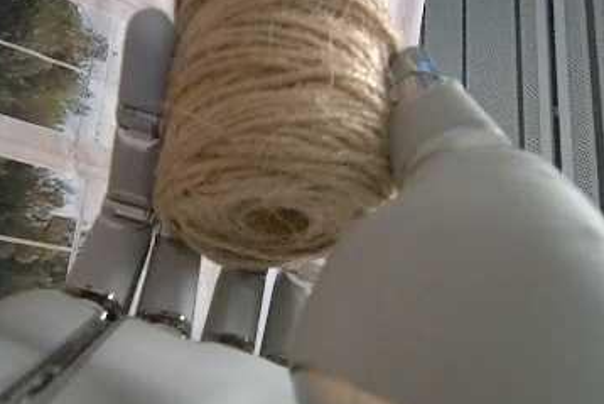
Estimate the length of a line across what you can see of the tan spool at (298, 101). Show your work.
Actual size ≈ 5.6 cm
Edge pixels: (167, 97), (388, 104)
Size in the image = sqrt((388 - 167)^2 + (104 - 97)^2) = 221 px
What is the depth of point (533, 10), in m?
1.290
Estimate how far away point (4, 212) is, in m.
0.390
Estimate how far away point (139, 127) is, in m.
0.104
